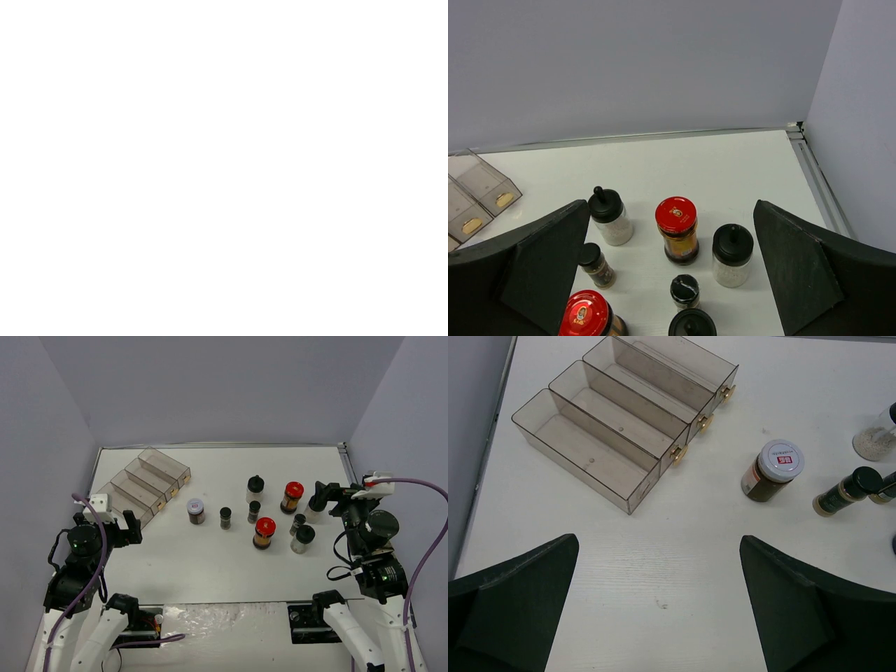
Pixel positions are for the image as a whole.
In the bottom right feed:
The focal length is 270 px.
**Question:** Let me know the depth of the tray at (631, 499). Use centimetres. A rough figure will do. Tell me briefly.
**Answer:** The camera is 38 centimetres from the tray at (631, 499).

**Question:** Depth comparison between the white-lidded jar at (775, 470) and point (679, 493): which is farther? Tell me briefly.
**Answer:** Point (679, 493) lies farther out.

**Question:** Judging by depth only, is point (678, 471) nearer to the viewer than point (575, 540)?
**Answer:** No.

